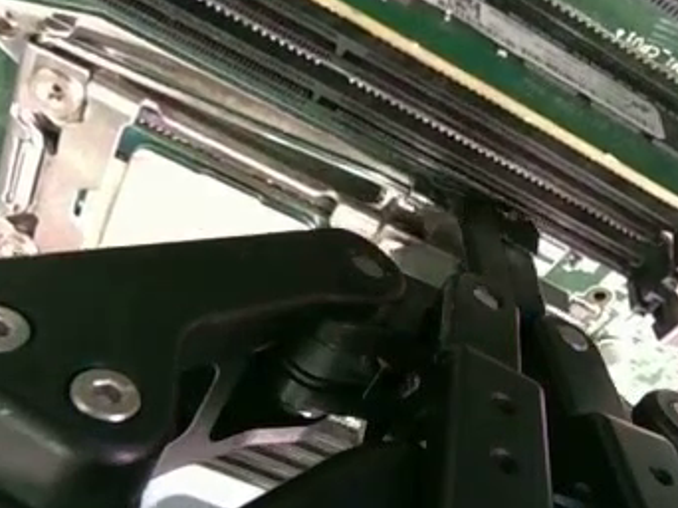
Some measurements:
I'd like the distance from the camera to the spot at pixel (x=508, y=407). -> ~9 centimeters
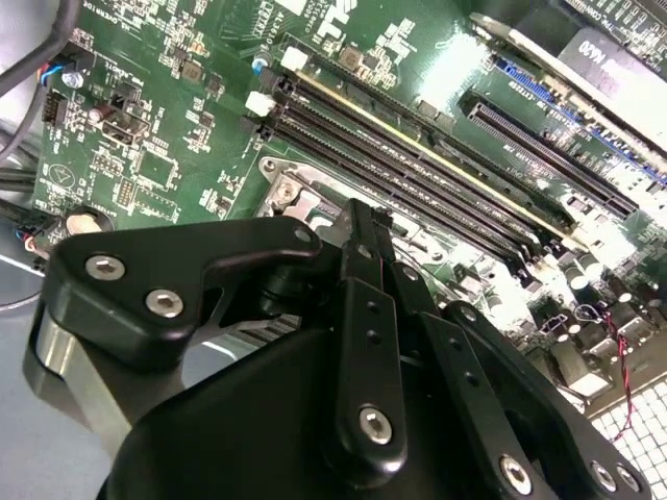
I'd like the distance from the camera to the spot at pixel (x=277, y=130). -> ~17 centimeters
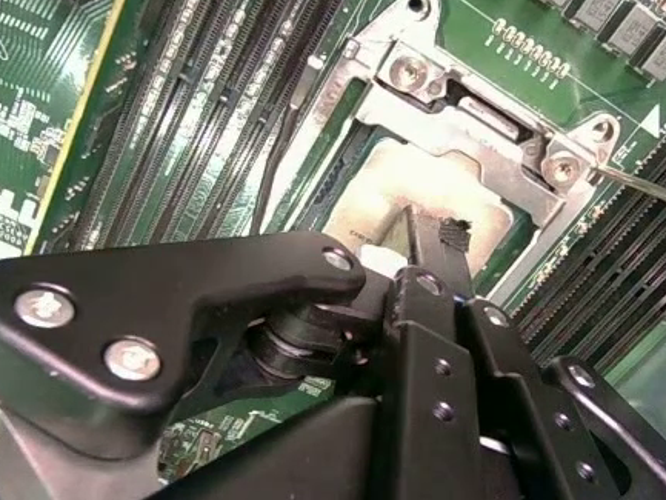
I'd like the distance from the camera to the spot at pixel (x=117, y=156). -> ~16 centimeters
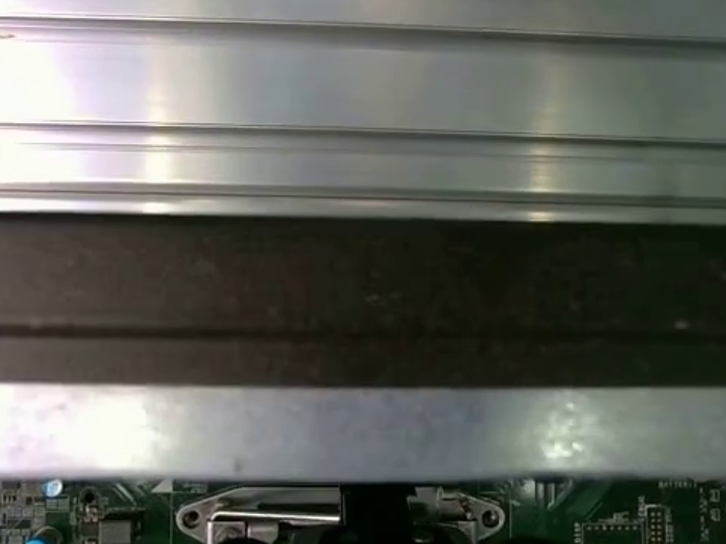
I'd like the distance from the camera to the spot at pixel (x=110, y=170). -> ~22 centimeters
